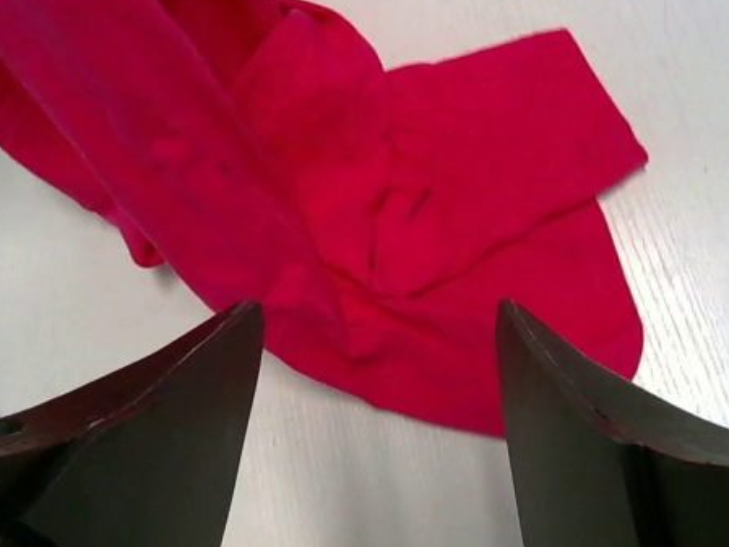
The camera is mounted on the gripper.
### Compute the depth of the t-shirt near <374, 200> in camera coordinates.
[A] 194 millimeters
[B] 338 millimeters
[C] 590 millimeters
B

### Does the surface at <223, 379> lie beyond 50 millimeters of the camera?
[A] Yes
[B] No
A

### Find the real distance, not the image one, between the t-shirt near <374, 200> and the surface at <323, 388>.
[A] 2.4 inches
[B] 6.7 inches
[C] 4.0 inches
C

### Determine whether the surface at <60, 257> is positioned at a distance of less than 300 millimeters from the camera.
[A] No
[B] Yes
A

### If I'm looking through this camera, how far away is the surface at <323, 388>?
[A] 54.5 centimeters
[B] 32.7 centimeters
B

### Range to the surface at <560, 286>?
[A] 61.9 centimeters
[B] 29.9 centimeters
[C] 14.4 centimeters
B

